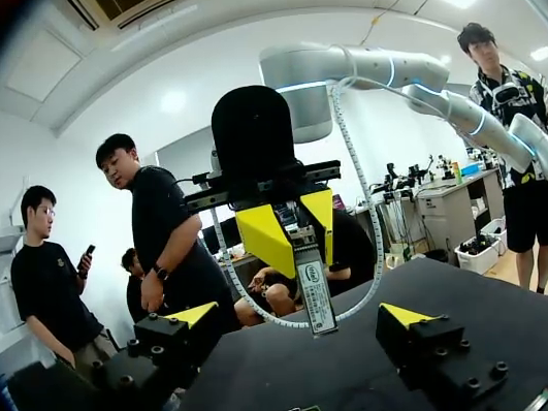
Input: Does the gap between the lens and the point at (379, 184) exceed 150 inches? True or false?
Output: false
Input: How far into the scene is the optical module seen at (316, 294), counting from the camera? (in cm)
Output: 9.8 centimetres
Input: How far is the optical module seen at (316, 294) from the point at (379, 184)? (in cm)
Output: 254.1 centimetres
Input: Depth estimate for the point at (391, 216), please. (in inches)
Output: 92.6 inches
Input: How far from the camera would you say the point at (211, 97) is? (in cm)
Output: 247.9 centimetres
